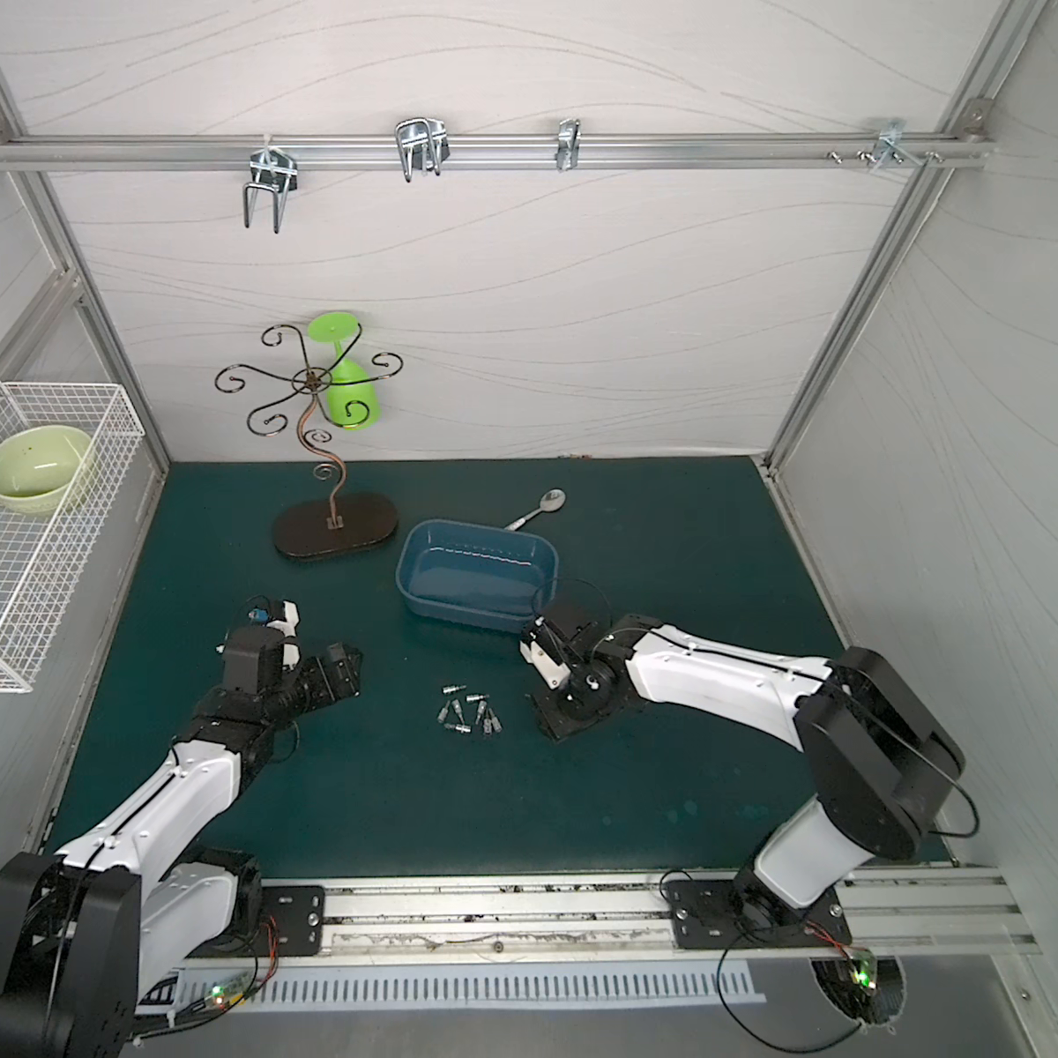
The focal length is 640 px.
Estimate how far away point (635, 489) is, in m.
1.212
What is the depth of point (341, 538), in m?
1.109
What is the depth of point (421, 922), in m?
0.761
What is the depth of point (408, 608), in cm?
102.1
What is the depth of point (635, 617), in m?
0.687
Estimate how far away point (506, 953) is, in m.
0.735
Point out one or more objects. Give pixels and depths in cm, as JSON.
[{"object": "dark metal scroll cup stand", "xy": [310, 534], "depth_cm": 109.3}, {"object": "metal spoon", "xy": [553, 499], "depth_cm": 116.1}, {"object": "green plastic goblet", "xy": [351, 402], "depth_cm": 84.6}]
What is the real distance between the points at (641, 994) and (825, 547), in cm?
78.8
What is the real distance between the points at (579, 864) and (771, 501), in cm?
74.6
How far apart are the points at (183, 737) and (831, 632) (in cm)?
95.1
